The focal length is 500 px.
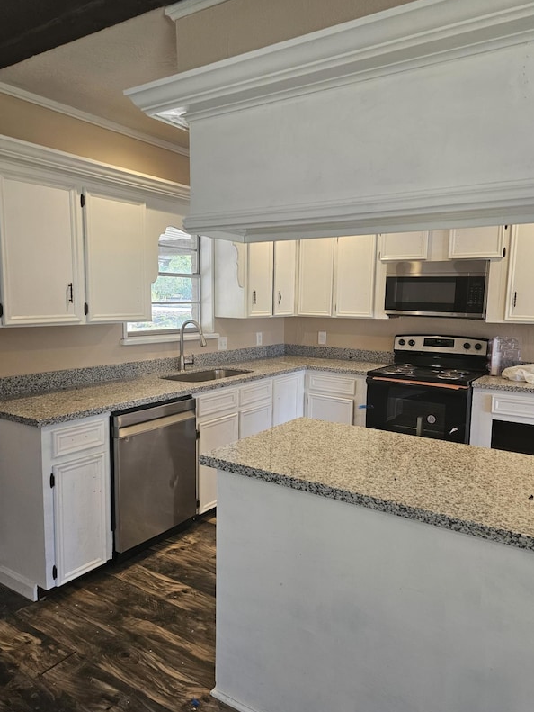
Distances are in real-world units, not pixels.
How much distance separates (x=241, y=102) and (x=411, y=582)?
62.1 inches

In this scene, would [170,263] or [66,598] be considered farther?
[170,263]

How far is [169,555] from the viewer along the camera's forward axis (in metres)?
3.02

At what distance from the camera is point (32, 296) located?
2661 millimetres

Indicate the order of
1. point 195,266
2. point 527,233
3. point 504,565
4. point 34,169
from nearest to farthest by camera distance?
point 504,565 → point 34,169 → point 527,233 → point 195,266

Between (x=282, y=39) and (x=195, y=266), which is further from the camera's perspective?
(x=195, y=266)

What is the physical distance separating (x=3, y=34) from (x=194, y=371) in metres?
2.45

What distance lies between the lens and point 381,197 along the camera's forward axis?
56.1 inches

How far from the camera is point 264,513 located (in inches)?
69.1

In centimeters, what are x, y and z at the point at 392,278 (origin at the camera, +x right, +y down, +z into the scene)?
(101, -62, 406)

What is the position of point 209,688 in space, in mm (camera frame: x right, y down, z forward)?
(-227, 1324, 2003)

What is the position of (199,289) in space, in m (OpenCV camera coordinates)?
(-0.57, -0.56, 4.27)

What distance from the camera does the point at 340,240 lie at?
4292mm

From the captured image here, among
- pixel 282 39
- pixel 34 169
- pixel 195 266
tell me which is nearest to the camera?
pixel 282 39

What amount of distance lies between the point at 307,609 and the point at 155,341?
248 cm

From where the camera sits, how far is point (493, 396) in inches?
134

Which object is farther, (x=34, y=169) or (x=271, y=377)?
(x=271, y=377)

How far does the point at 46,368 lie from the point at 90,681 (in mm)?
1738

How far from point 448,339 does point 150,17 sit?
3083 millimetres

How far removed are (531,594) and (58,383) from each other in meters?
2.74

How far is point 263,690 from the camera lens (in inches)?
71.2

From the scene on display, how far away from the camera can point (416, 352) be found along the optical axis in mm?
4231

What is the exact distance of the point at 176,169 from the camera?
12.6ft
